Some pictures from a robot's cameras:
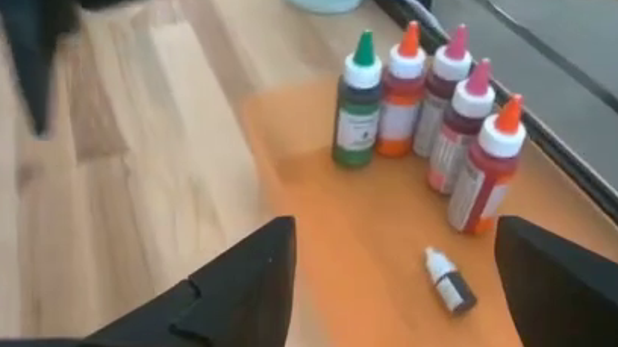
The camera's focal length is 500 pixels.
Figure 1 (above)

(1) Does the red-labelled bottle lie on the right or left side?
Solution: Right.
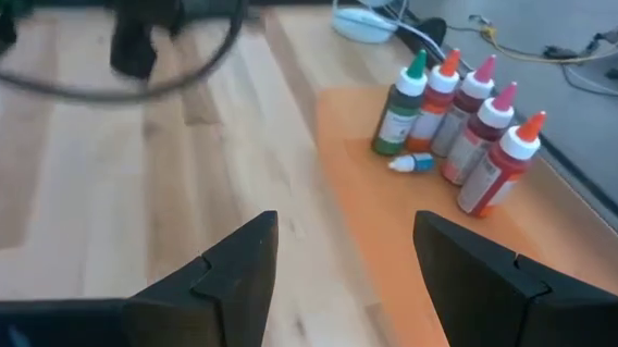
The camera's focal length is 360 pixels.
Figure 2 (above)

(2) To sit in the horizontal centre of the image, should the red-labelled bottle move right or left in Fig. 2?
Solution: Left.
